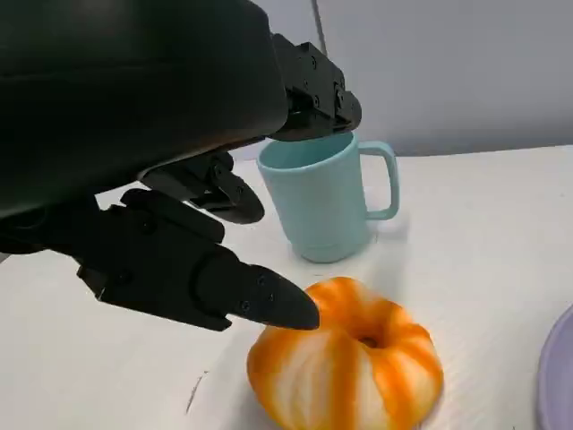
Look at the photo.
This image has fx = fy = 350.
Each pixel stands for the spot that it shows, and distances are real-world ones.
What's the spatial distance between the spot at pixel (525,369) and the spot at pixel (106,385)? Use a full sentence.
The spot at pixel (525,369) and the spot at pixel (106,385) are 28.0 cm apart.

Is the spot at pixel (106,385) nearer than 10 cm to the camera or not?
No.

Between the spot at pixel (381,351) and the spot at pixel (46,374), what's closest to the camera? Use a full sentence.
Depth-wise, of the spot at pixel (381,351) and the spot at pixel (46,374), the nearer is the spot at pixel (381,351).

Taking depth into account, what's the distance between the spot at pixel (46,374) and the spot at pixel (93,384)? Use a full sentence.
Measured point to point, the spot at pixel (46,374) and the spot at pixel (93,384) are 5.4 cm apart.

